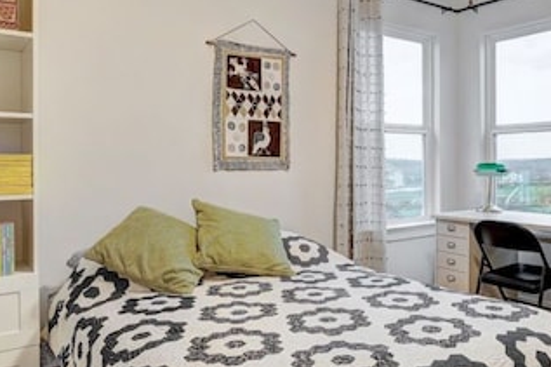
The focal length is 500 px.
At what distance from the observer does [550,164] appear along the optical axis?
3.52 m

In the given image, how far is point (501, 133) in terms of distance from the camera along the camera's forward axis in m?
3.83

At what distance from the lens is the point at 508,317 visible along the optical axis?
1.71 m

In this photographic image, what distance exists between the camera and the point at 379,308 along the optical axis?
1.92 m

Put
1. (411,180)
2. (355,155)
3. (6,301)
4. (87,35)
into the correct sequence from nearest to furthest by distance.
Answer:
1. (6,301)
2. (87,35)
3. (355,155)
4. (411,180)

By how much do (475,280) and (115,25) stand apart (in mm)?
2783

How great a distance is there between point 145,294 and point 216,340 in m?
0.70

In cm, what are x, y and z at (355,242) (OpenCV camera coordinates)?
(58, 41, 341)

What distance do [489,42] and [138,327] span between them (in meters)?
3.49

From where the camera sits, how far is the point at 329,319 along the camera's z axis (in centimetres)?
183

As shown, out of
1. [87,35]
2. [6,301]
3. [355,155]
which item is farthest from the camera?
[355,155]

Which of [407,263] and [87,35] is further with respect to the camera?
[407,263]

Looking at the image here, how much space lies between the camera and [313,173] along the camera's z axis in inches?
134

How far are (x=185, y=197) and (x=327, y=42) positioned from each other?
1.45 meters

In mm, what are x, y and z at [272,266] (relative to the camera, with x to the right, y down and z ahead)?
(3, 413, 2513)

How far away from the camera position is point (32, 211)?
2333 millimetres

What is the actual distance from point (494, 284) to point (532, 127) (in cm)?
140

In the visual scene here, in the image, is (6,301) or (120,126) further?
(120,126)

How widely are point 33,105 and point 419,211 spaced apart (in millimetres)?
2901

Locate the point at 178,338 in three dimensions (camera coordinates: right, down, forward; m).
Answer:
(-0.30, 0.50, 1.71)

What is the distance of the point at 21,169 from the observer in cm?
231

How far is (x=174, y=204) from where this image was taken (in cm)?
297
